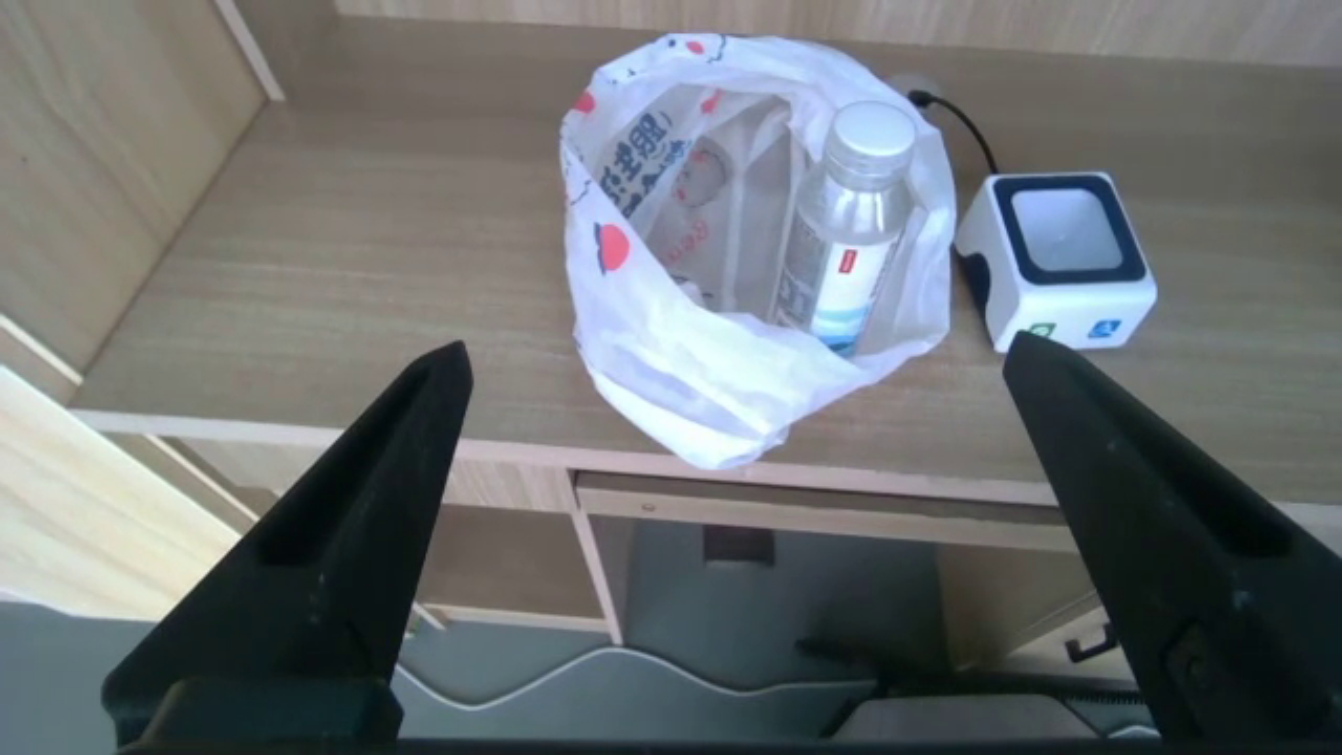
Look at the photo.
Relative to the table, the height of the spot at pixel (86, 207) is 62 mm.
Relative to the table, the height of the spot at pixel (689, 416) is 46 mm.
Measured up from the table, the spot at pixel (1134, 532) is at 302 mm.
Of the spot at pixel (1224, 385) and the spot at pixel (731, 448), the spot at pixel (731, 448) is higher.
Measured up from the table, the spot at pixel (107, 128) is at 83 mm.
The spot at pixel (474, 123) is 0 mm above the table.
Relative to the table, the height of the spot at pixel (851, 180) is 178 mm.
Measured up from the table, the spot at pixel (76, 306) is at 28 mm.
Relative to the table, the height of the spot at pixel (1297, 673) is 318 mm.
